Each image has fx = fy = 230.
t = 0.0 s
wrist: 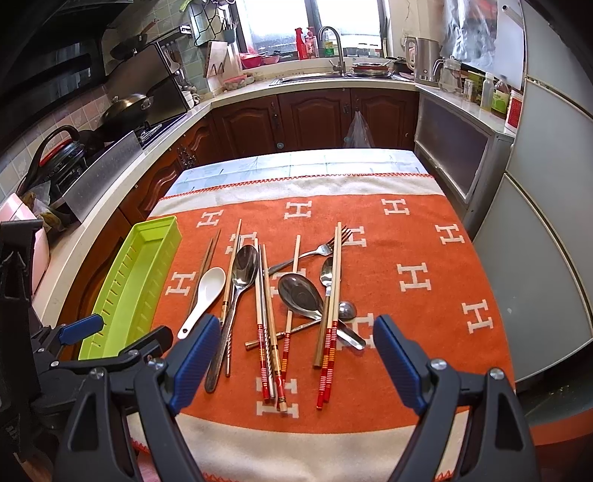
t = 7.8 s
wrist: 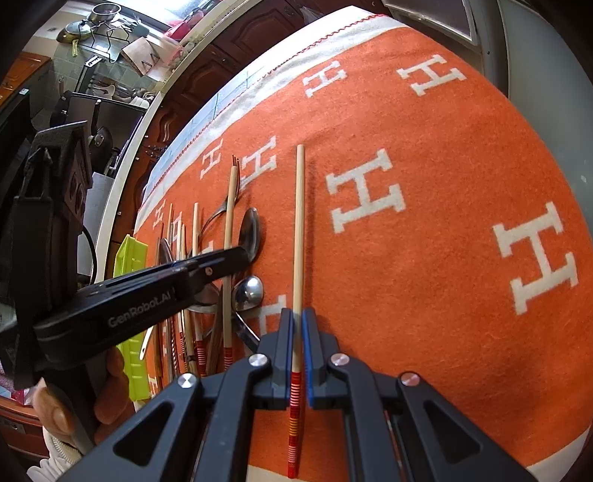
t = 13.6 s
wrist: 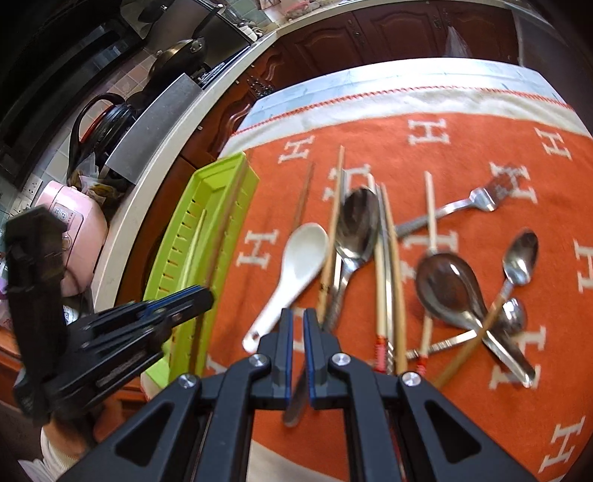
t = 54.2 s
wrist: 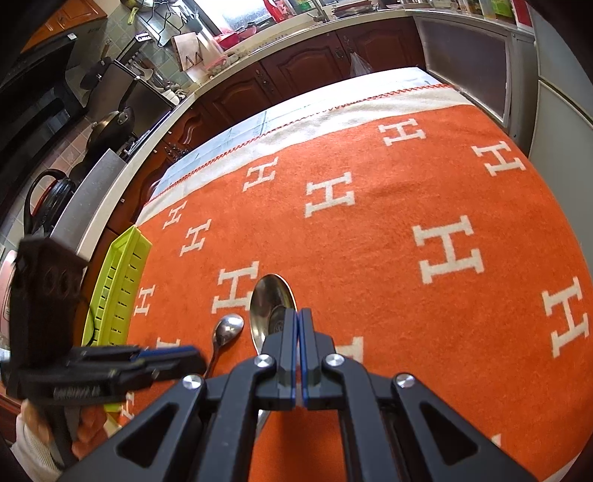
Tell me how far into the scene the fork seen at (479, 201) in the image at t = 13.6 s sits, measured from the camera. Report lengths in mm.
Around 145 millimetres
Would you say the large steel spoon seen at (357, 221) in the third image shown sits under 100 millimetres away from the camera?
No
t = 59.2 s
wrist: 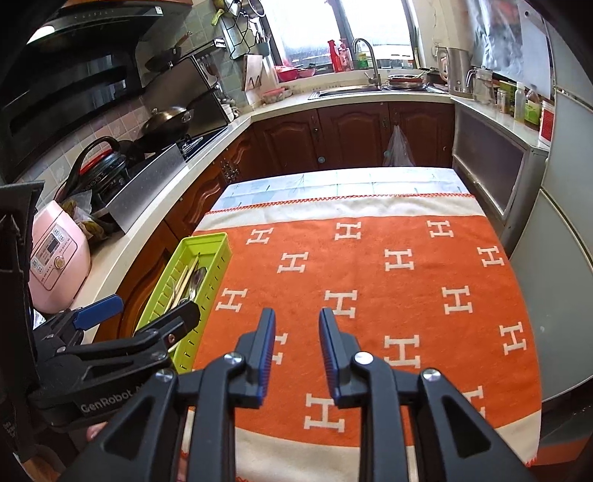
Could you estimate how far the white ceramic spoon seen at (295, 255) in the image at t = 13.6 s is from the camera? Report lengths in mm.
Around 207 millimetres
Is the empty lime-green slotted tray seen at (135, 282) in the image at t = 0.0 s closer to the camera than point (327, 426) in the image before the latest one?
No
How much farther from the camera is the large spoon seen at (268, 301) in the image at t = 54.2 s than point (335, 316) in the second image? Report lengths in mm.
20 millimetres
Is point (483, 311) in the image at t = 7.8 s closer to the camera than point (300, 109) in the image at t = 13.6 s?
Yes
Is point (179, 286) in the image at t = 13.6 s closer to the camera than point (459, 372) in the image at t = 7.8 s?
No
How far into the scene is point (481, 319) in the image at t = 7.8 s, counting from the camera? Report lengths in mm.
Around 74 millimetres
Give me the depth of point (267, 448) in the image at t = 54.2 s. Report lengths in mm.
Around 104 millimetres
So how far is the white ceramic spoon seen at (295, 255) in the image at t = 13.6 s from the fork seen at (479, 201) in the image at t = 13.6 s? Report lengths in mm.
Around 173 millimetres
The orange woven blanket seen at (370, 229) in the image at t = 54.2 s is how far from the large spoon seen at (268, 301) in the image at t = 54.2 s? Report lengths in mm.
Around 90 millimetres
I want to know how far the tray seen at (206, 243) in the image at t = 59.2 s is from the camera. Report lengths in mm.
Around 436 millimetres
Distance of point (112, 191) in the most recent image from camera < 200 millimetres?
No
